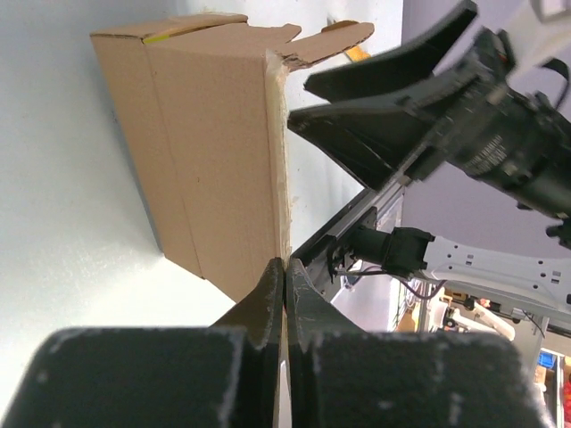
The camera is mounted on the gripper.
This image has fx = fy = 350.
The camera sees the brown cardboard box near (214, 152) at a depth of 7.3 in.
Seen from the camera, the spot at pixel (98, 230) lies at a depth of 10.1 in.
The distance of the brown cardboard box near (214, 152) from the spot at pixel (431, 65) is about 6.7 in.
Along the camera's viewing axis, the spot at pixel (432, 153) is 8.7 in out.
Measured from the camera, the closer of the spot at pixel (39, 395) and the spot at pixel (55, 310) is the spot at pixel (39, 395).
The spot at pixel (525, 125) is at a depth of 8.4 in.
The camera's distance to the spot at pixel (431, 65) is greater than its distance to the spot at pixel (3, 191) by 1.7 in.
